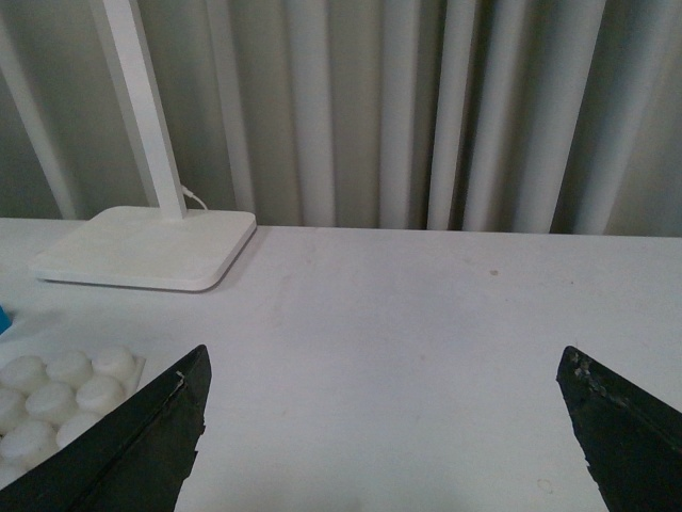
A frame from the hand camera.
### does point 356,207 sit further than 1200 mm away from the lens
Write 1 for yes and 0 for no.
0

### Find the depth of point 137,152. Roughly is fine. Reply in plain English.
Around 561 mm.

### Check whether the distance from the camera to point 163,300 exceeds 300 mm. Write 1 for yes and 0 for no.
1

### From this vantage point, how far off is point 418,115? Roughly is fine. Reply in plain English.
Roughly 509 mm from the viewpoint.

### how about point 415,253, is it farther than 380 mm from the camera
Write 1 for yes and 0 for no.
1

### What's the depth of point 457,377 in this frame? Roughly is fine. Reply in plain English.
I'd say 324 mm.

### Estimate how far from the lens point 88,388 is. Roughly is fine. Reply in plain English.
It's roughly 283 mm from the lens.

### How far is point 137,152 located from point 356,207? Roughly is fine. Reply in plain English.
~302 mm

